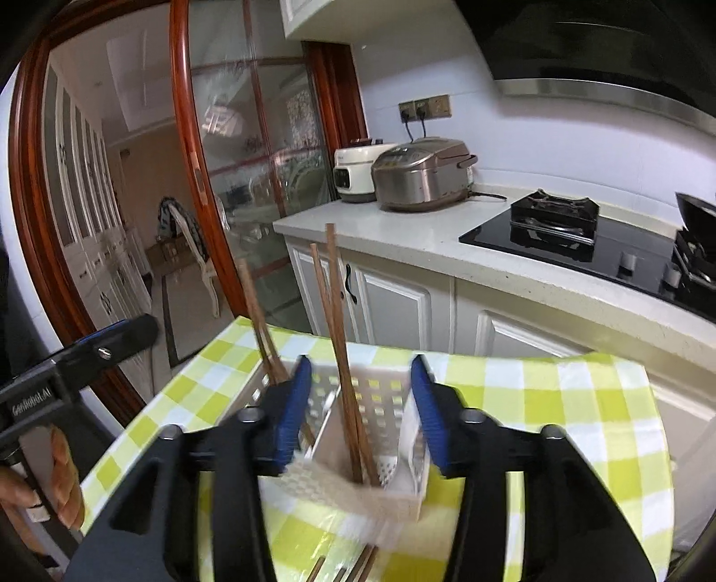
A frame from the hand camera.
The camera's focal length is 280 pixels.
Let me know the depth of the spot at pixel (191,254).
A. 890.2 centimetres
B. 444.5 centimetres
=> B.
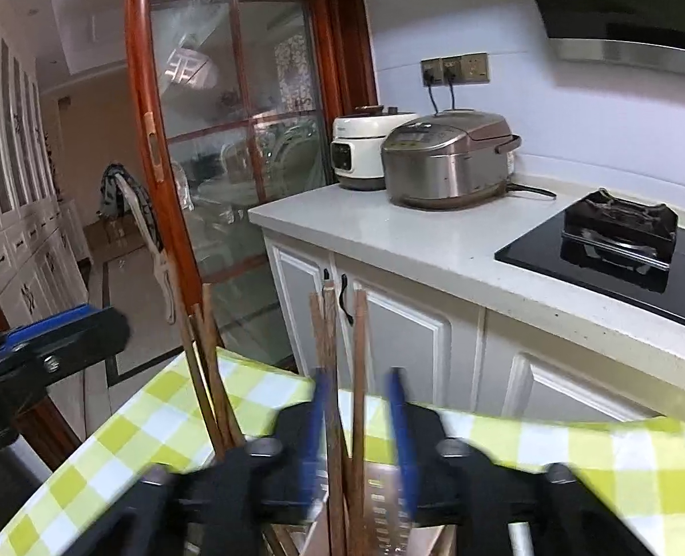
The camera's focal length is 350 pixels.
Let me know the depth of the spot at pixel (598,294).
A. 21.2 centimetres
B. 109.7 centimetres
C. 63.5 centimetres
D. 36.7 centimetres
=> D.
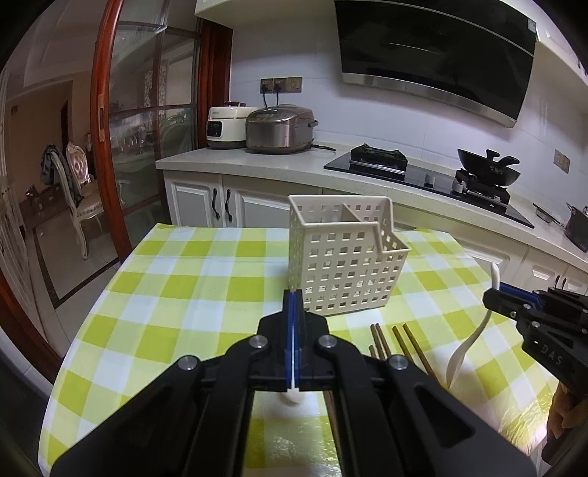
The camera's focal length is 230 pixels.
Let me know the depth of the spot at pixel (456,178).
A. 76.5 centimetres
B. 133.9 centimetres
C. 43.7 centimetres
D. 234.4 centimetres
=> A.
